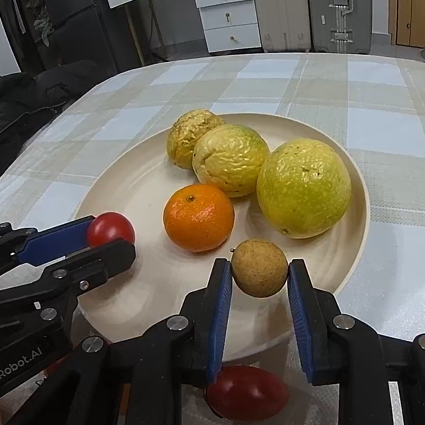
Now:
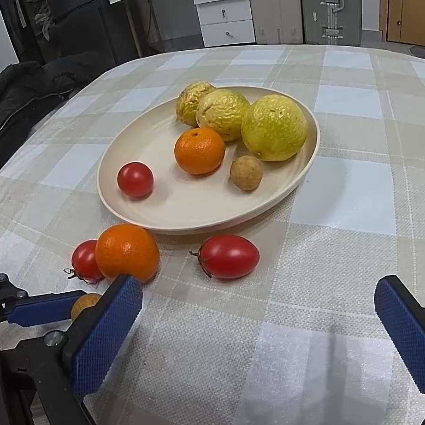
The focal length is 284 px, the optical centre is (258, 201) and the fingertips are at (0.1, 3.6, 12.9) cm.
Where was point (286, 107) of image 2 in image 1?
[326, 163]
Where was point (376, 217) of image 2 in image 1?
out of view
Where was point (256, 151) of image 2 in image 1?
[280, 225]
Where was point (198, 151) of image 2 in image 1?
[196, 226]
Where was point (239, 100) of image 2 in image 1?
[253, 143]
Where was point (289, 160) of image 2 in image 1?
[325, 234]
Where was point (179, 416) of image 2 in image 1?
out of view
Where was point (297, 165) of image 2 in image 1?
[335, 241]
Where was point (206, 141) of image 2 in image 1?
[206, 211]
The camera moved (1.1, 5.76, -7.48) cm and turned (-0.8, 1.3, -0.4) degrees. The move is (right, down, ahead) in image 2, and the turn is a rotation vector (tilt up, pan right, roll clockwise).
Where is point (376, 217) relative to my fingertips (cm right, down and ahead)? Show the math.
Same point in image 1: out of view, so can't triangulate
Estimated depth ≈ 22.1 cm
Right of the camera ≈ 9.8 cm
Down from the camera ≈ 1.4 cm
From the fingertips = (right, down, depth) - fingertips = (9.8, 1.4, 22.1) - (0.1, 3.6, 12.9) = (9.7, -2.2, 9.2) cm
Is that point where the fingertips would close? no
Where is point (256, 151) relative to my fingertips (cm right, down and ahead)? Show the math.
Same point in image 1: (280, 225)
Lens distortion: small
Without the rotation = (280, 225) rotated by (0.8, -1.3, 0.4) degrees = (273, 221)
Shift in y = 221 - 151 = 70 px
Pixels from centre = 221 - 201 = 20 px
Depth = (focal length × move down - pixels from centre × move ahead) / shift = (284 × 5.76 - 20 × (-7.48)) / 70 = (1635.84 - (-149.6)) / 70 = 1785.44 / 70 = 25.5 cm
Right of the camera = (x - centre x) × depth / focal length = (256 - 258) × 25.5 / 284 = -0.2 cm
Down from the camera = (y - centre y) × depth / focal length = (151 - 201) × 25.5 / 284 = -4.5 cm
From the fingertips = (right, down, depth) - fingertips = (-0.2, -4.5, 25.5) - (0.1, 3.6, 12.9) = (-0.3, -8.1, 12.6) cm
Is that point where the fingertips would close? no
